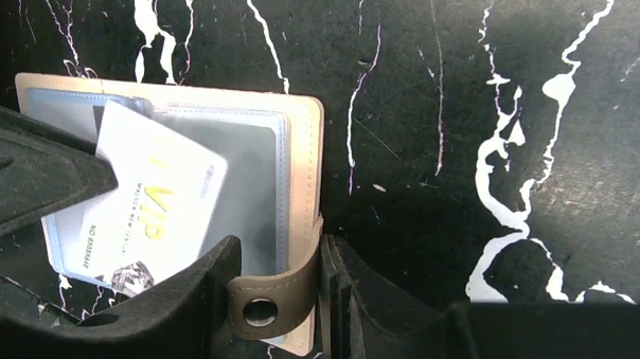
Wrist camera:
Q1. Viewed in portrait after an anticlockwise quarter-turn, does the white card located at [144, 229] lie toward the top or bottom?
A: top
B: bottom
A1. B

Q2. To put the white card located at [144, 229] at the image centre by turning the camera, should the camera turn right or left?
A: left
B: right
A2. A

